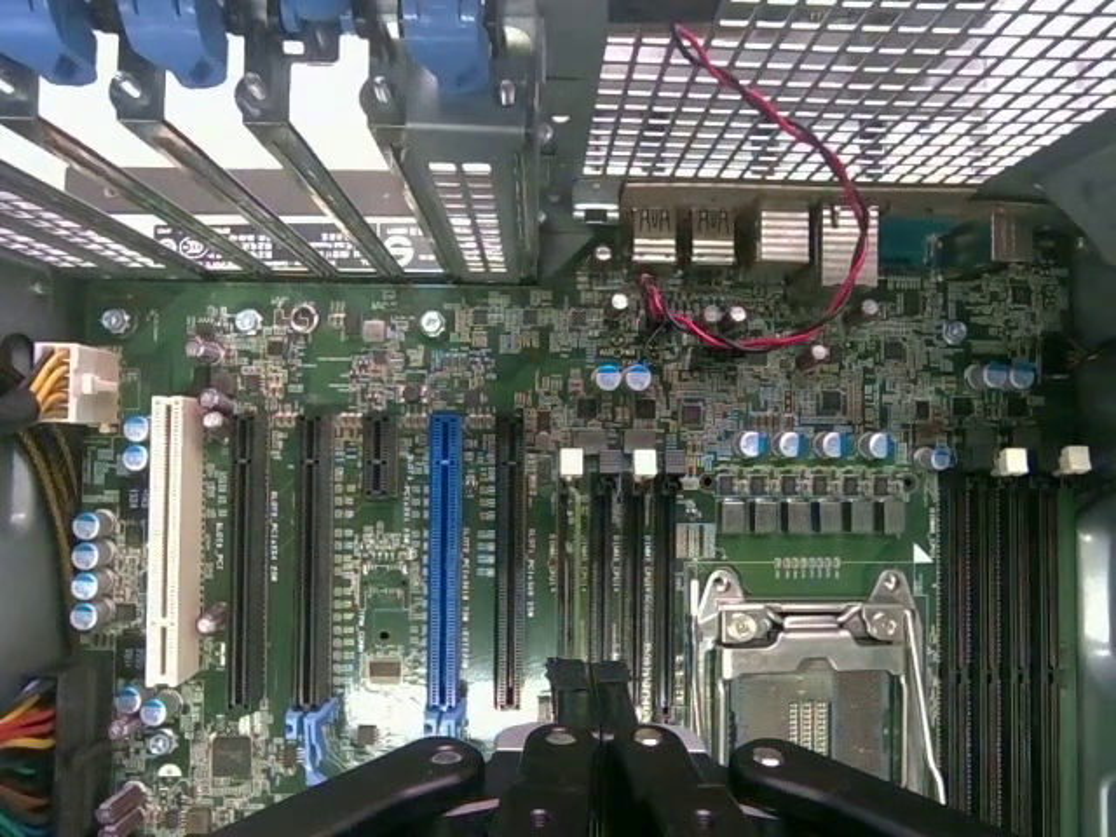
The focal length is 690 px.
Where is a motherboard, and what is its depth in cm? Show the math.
Position in the image: (459, 487)
Edges: (116, 551), (1062, 535)
Span in the image = √((1062 - 116)² + (551 - 535)²) = 946 px
Physical span ≈ 30.6 cm
Depth = focal length × physical span / span in the image = 690 × 30.6 / 946 = 22.3 cm
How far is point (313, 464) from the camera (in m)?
0.216
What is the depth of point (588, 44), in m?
0.123
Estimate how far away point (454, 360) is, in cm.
22.1
